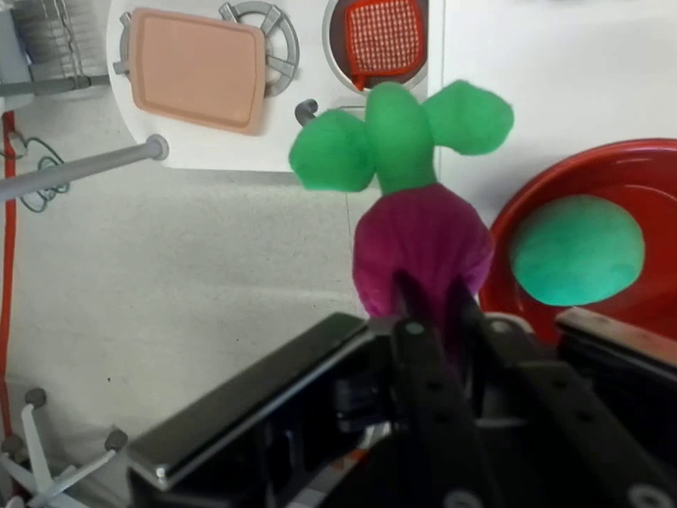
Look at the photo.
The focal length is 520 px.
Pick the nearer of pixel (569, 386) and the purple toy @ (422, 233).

pixel (569, 386)

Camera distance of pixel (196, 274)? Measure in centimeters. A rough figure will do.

roughly 154 cm

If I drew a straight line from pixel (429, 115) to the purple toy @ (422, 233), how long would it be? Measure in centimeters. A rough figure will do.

roughly 5 cm

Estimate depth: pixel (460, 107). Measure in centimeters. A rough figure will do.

roughly 19 cm

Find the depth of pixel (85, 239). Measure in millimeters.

roughly 1635 mm

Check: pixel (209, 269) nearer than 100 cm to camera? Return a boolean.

false

